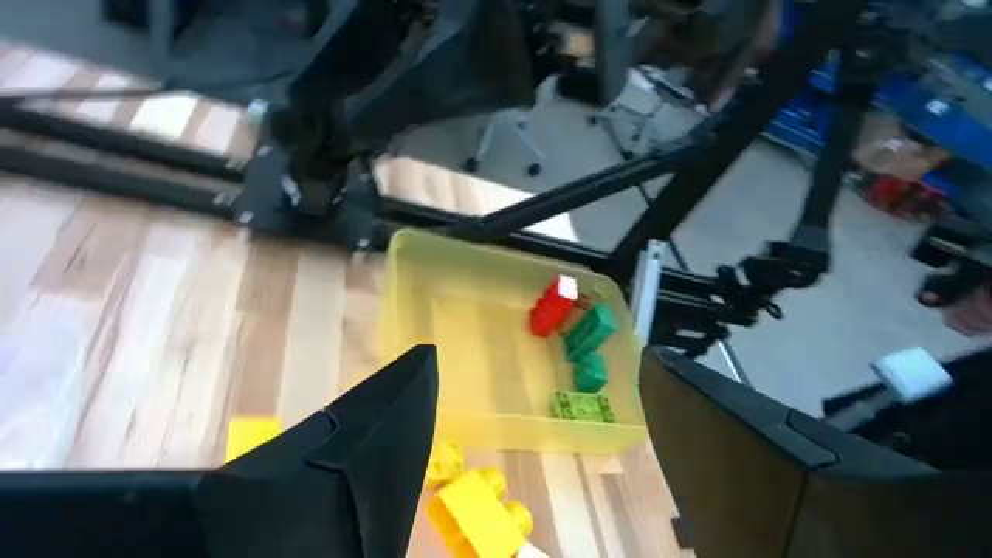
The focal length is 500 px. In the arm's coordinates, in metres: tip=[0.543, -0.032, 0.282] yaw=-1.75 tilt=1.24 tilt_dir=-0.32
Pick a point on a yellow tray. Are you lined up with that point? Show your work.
Yellow tray: at (467, 324)
Spot straight below the gripper: below the image
Error right in the image ≈ 0.067 m
Error up in the image ≈ 0.294 m
Image right, in the arm's axes = (cos(yaw), sin(yaw)) = (cos(-1.75), sin(-1.75)) = (-0.178, -0.984)
Image up, in the arm's axes = (-sin(yaw), cos(yaw)) = (0.984, -0.178)
Move = error right × image right + error up × image up = 0.067 × (-0.178, -0.984) + 0.294 × (0.984, -0.178) = (0.277, -0.118) m
Goal = tip + move = (0.543, -0.032) + (0.277, -0.118) = (0.820, -0.150) m
Distance to move = √(0.277² + (-0.118)²) = 0.301 m
Lined up (within 0.02 m)? 0.301 ≥ 0.02, so no
